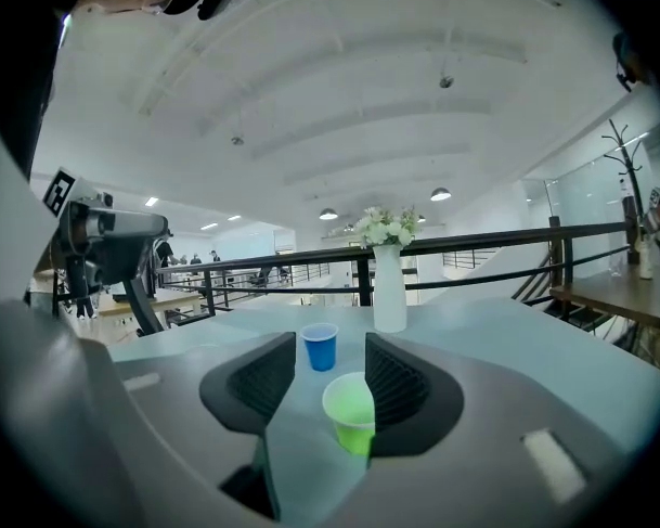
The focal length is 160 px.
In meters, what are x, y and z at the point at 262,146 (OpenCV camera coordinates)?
(-1.567, -2.693, 3.115)

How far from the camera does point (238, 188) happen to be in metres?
3.72

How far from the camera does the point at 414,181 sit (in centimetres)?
501.8

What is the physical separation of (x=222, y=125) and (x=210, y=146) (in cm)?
70.7

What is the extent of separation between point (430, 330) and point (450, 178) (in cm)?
607.7

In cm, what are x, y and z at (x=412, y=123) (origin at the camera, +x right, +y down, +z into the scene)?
(176.3, -297.5, 256.4)

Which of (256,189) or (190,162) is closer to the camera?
(190,162)

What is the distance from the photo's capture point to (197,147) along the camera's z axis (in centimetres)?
231.8

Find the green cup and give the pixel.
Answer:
(351, 408)

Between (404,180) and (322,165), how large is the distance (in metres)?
3.09

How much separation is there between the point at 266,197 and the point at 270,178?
2.028 ft

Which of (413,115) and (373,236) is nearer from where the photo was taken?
(373,236)

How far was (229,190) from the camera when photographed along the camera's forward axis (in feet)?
11.48

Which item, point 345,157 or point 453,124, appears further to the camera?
point 345,157

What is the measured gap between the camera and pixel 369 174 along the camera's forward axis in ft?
14.97

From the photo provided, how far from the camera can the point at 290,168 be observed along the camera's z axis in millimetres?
4182

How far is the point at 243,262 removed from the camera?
1.12 m

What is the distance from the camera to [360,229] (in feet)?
1.42
